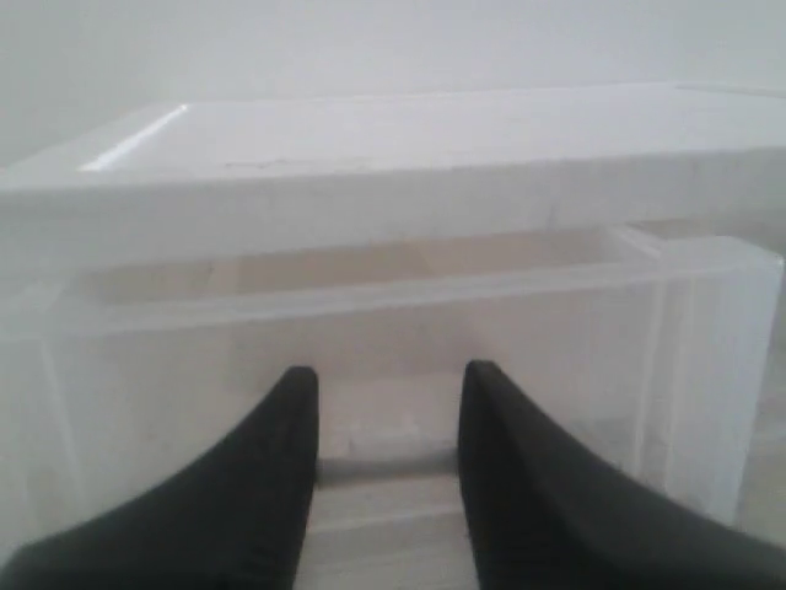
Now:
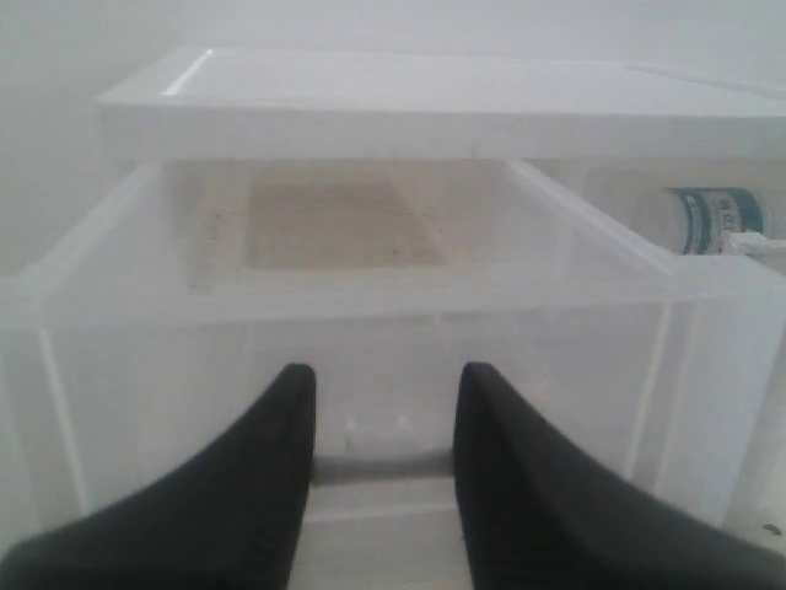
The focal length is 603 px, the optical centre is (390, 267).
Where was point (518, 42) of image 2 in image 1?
[555, 72]
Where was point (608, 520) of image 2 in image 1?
on the gripper
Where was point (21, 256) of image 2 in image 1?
out of view
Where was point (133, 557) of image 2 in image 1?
on the gripper
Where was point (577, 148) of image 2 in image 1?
[705, 206]
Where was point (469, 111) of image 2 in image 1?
[550, 164]
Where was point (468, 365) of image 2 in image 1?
on the gripper
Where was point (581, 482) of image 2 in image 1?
on the gripper
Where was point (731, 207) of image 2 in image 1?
out of view
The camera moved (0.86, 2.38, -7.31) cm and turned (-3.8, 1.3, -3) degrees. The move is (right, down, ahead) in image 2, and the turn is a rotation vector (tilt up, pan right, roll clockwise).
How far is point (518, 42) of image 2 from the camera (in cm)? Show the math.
Match in image 1: (555, 72)
Lens distortion: small
With the camera's turn undone = (555, 72) rotated by (3.8, -1.3, 3) degrees = (555, 37)
Disparity in x = 555 - 518 = 37 px
Pixels from centre = 555 - 390 = 165 px
Depth = (focal length × move right - pixels from centre × move ahead) / disparity = (603 × 0.86 - 165 × (-7.31)) / 37 = (518.58 - (-1206.15)) / 37 = 1724.73 / 37 = 46.6 cm
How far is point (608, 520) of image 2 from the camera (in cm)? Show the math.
Match in image 1: it moves with the camera, so can't triangulate
Depth ≈ 6.3 cm
